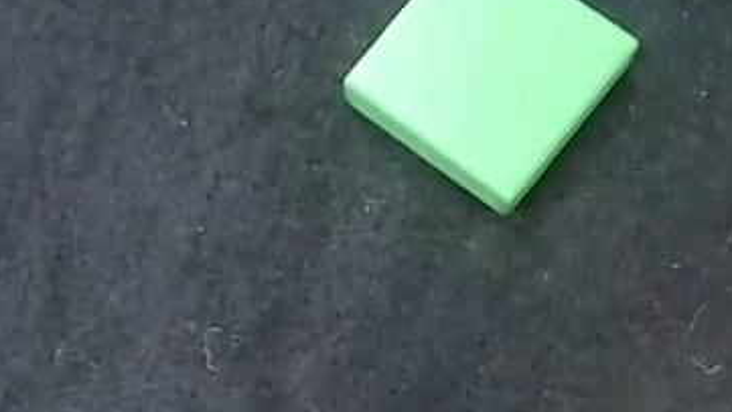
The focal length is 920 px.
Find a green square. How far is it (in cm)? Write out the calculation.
Pixel: (495, 63)
Opposite edges: (408, 3), (570, 134)
Apparent size = √((570 - 408)² + (134 - 3)²) = 208 px
Actual size ≈ 3.6 cm
Depth = focal length · actual size / apparent size = 920 · 3.6 / 208 = 15.9 cm
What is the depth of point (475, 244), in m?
0.157
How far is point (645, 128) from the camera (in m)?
0.157
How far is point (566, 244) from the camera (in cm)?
15.5
